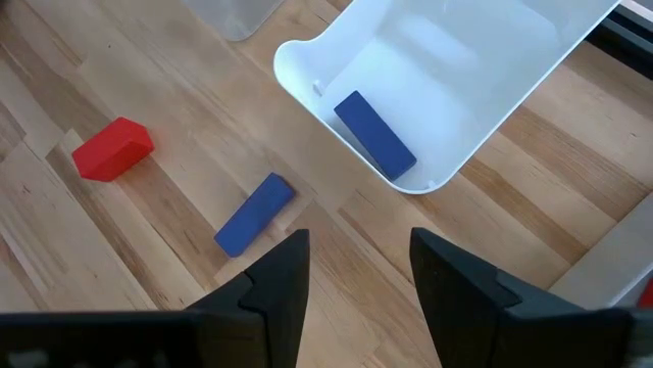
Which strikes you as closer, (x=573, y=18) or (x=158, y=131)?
(x=573, y=18)

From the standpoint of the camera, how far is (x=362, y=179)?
0.275m

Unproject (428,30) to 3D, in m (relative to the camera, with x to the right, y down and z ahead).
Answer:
(0.081, -0.131, 0.278)

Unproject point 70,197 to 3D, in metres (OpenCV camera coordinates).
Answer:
(-0.266, 0.013, 0.332)

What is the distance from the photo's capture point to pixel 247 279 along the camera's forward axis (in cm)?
7.1

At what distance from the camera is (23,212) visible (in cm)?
34.1

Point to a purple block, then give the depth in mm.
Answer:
(374, 133), 260 mm

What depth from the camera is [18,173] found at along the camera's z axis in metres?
0.350

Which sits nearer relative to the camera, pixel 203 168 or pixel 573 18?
pixel 573 18

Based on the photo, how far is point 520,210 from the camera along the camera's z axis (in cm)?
24.8

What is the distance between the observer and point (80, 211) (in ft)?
1.074

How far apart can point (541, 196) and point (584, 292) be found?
73 millimetres

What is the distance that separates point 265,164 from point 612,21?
28.6 cm

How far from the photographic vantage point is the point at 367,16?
0.261m

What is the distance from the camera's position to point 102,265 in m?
0.313

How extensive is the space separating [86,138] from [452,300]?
0.394m

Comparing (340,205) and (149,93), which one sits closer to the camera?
(340,205)

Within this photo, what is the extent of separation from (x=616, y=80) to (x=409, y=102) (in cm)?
15.3
